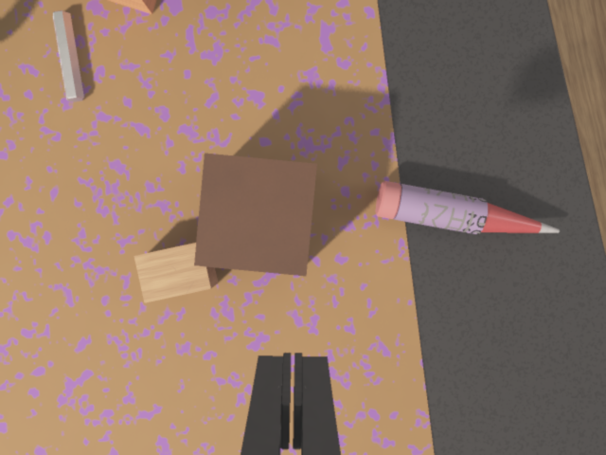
[request] Looking at this photo, what's the depth of the marker near (451,211)?
[reply] roughly 24 cm
[request] Work out how far the marker near (451,211) is from the block near (255,214).
[reply] roughly 10 cm
[request] What's the range from the camera to the block near (255,214)?
[reply] roughly 21 cm
[request] Depth estimate for the surface at (350,118), please.
[reply] roughly 25 cm
